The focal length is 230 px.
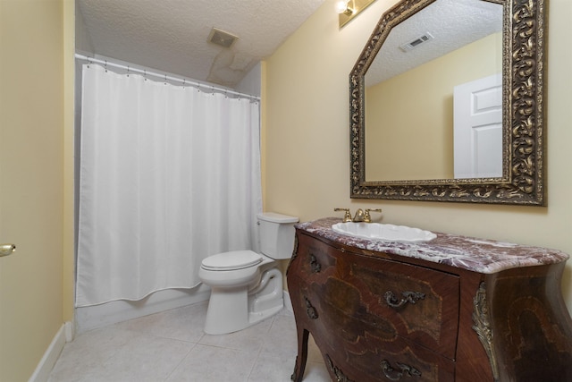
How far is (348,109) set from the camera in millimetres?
1447

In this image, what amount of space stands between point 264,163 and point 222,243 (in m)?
0.86

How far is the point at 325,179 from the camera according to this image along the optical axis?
5.33 feet

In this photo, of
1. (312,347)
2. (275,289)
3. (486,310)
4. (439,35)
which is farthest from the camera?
(275,289)

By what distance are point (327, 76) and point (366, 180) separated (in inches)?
30.8

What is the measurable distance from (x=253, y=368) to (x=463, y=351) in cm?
113

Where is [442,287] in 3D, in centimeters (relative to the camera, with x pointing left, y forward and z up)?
(-42, 62, -26)

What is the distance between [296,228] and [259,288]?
99cm

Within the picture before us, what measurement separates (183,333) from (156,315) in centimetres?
39

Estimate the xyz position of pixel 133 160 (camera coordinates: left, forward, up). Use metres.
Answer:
(1.15, 1.77, 0.23)

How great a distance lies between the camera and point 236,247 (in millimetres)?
2176

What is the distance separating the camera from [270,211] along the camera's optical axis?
227cm

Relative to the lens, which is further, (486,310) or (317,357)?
(317,357)

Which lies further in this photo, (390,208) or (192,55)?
(192,55)

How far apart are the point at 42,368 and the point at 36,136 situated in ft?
3.75

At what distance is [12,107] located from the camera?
92cm

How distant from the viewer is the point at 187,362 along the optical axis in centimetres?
135

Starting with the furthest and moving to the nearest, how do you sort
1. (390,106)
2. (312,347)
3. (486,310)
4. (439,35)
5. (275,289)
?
(275,289)
(312,347)
(390,106)
(439,35)
(486,310)

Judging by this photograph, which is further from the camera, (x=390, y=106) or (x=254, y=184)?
(x=254, y=184)

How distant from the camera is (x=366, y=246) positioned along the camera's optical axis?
77 cm

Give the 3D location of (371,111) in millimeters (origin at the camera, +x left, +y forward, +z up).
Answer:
(-479, 1316, 446)

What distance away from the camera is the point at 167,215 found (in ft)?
6.22

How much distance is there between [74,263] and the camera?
160 cm
